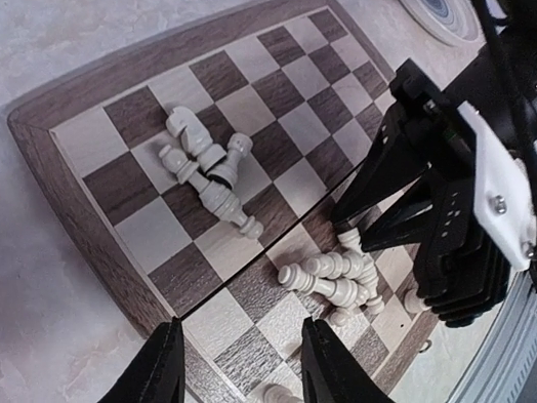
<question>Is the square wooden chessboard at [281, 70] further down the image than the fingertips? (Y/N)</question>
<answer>N.</answer>
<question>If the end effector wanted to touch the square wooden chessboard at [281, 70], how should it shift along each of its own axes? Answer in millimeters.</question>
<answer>Right: 30 mm / up: 32 mm / forward: 190 mm.</answer>
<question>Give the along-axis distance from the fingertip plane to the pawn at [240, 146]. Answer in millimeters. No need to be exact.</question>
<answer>122 mm.</answer>
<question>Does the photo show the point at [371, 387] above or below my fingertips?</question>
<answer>Below.</answer>
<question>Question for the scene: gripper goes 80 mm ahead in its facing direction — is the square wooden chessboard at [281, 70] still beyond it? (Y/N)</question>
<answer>Y.</answer>
